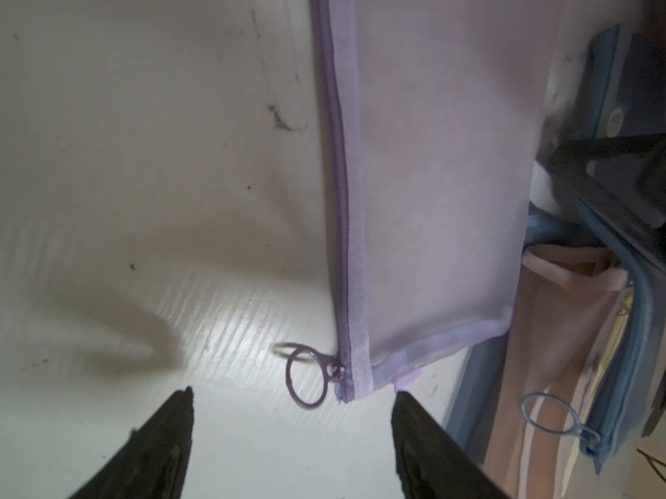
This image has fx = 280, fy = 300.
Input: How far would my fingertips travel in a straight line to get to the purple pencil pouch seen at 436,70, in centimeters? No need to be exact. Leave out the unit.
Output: 13
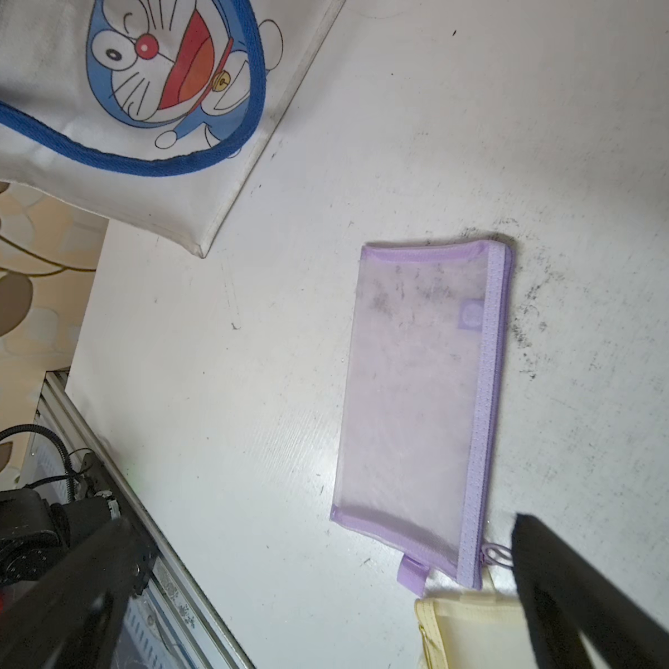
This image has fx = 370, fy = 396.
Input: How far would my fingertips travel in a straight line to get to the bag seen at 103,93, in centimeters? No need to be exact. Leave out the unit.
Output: 32
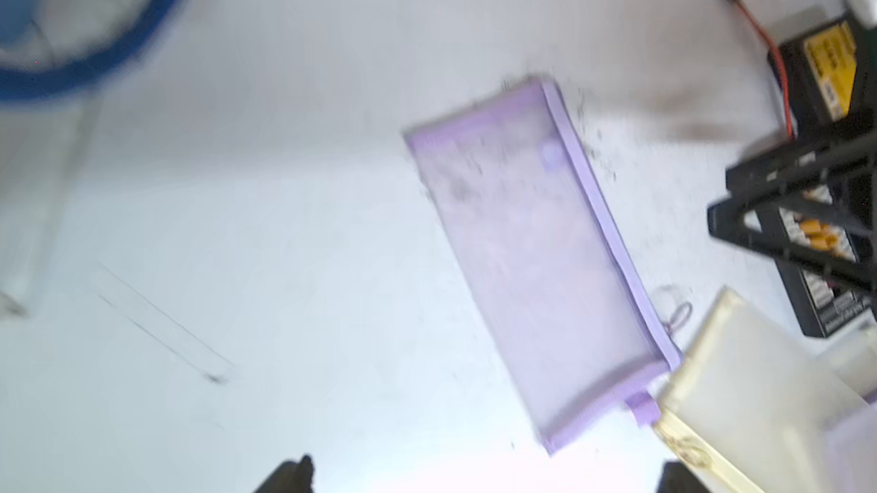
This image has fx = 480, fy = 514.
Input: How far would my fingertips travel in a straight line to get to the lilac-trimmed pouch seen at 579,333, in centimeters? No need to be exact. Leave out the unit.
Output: 24
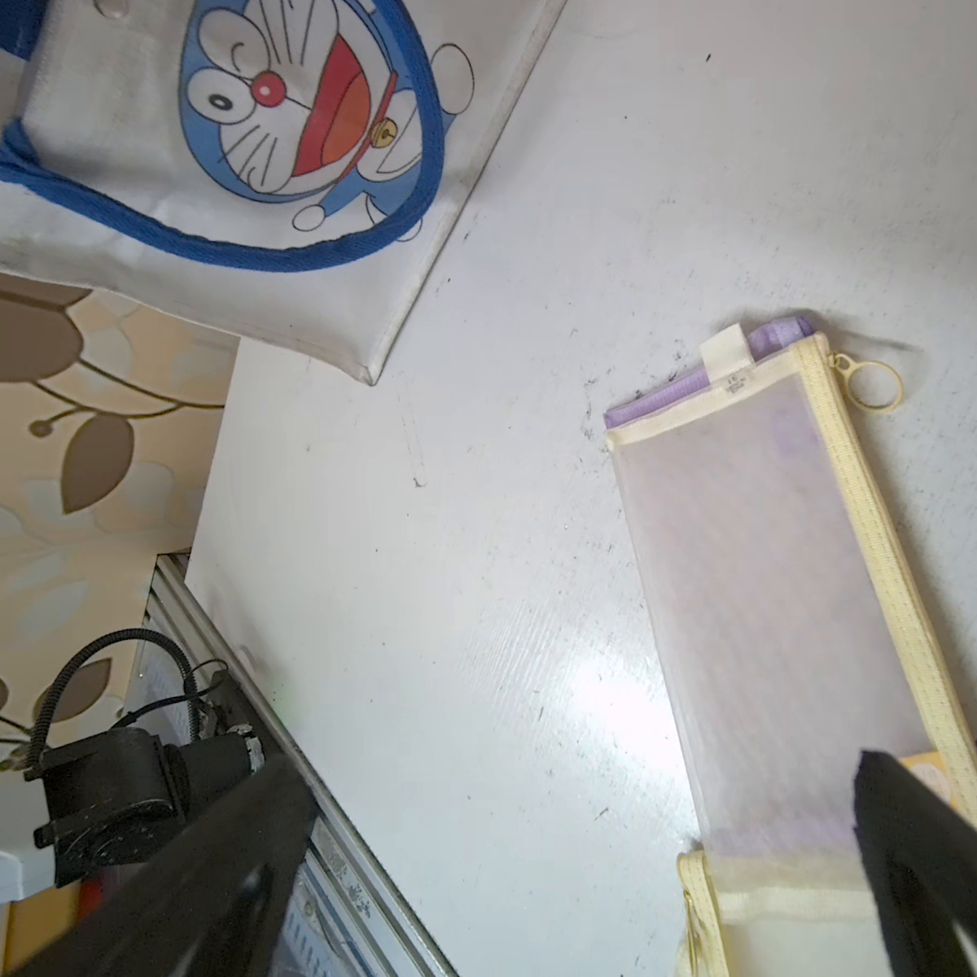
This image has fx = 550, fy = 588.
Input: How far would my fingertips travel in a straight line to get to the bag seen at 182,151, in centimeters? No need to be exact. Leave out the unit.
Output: 33
